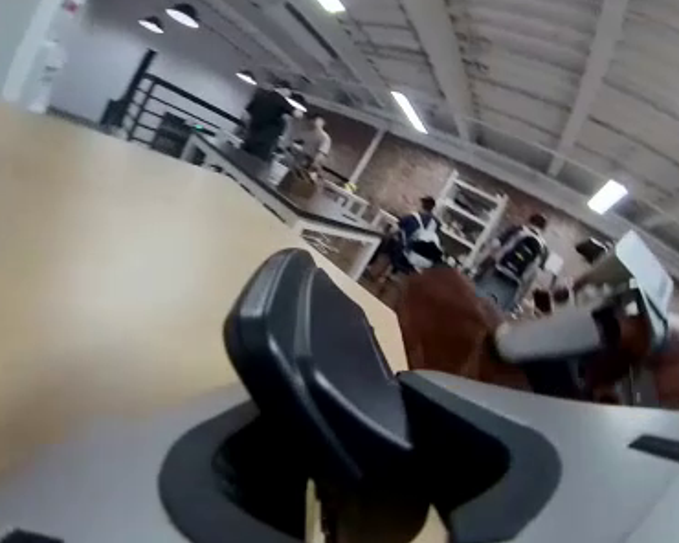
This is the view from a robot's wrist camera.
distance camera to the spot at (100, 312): 0.2 meters.
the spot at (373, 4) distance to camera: 2.4 meters.
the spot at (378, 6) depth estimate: 2.4 meters.
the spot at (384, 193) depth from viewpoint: 4.9 meters.
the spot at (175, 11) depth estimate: 2.8 meters.
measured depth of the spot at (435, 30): 2.2 meters.
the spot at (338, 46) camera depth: 3.4 meters.
